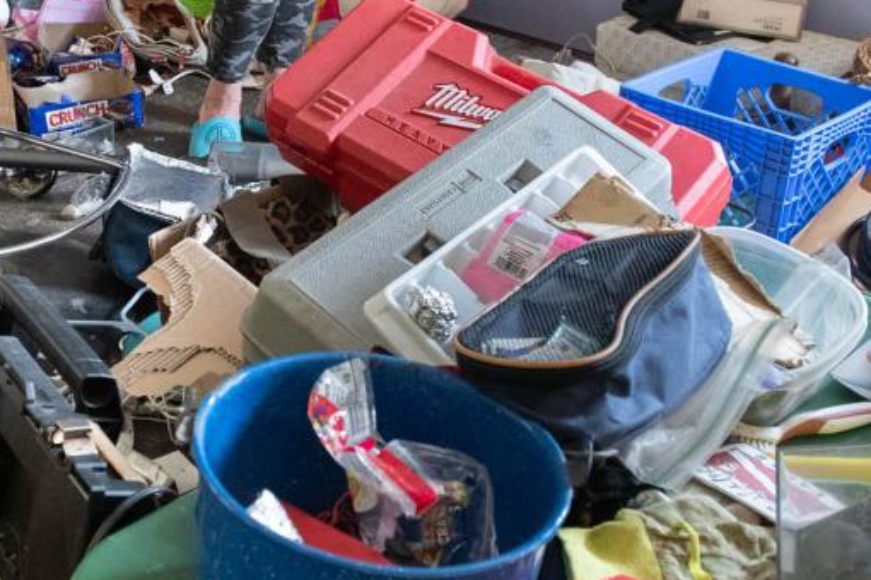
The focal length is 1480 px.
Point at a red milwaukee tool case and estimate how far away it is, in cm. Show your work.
Location: (436, 103)
Edges: (275, 82), (723, 157)
Span in the image = sqrt((723 - 275)^2 + (157 - 82)^2) = 454 px
Real span: about 48.4 cm
Distance from the camera = focal length * real span / span in the image = 1480 * 48.4 / 454 = 157.8 cm
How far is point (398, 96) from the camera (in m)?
1.575
